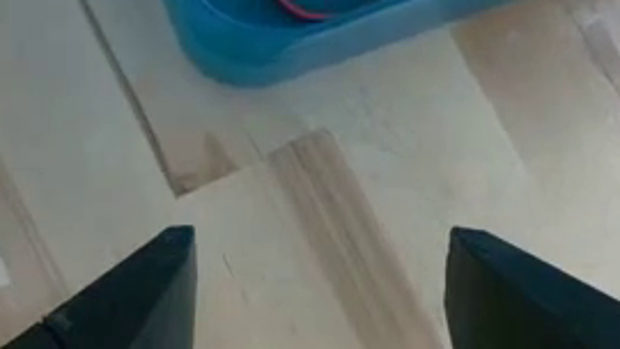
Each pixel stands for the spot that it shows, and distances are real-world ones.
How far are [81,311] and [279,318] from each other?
0.113 metres

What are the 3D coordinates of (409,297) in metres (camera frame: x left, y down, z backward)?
(-0.025, 0.031, -0.195)

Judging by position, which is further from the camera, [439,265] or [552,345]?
[439,265]

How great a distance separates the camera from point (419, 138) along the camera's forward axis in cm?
20.2

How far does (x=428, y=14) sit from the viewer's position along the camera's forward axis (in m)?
0.167

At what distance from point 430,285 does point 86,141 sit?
0.095m

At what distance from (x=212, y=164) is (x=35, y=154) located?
44mm

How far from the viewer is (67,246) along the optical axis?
17.8 centimetres

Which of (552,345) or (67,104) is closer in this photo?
(552,345)

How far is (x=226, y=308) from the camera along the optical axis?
184 millimetres

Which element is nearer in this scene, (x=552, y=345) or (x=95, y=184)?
(x=552, y=345)

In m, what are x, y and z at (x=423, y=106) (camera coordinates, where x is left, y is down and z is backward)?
(-0.030, -0.018, -0.204)

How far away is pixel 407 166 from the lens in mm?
200

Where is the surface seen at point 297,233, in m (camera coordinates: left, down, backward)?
(0.004, 0.015, -0.191)

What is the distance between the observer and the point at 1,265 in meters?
0.174

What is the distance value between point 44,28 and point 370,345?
0.377 feet

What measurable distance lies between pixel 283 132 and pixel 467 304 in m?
0.103

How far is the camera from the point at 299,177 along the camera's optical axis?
193 millimetres

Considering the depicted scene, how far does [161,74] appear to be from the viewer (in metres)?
0.190

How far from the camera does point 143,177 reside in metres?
0.185

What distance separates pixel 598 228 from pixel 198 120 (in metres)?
0.112
